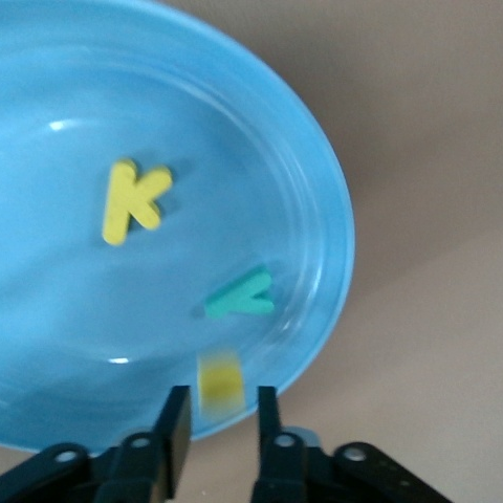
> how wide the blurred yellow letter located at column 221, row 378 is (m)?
0.022 meters
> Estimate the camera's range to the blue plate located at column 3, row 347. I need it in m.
0.179 meters
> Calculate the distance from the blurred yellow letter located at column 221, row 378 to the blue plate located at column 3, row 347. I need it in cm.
9.9 centimeters
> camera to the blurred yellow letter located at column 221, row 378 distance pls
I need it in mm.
197 millimeters
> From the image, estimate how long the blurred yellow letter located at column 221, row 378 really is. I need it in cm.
3.2 centimeters
